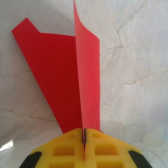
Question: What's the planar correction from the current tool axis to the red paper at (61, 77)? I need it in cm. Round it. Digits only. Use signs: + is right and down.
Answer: (-2, -3)

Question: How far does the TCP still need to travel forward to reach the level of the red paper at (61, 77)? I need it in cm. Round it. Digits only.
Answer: 3

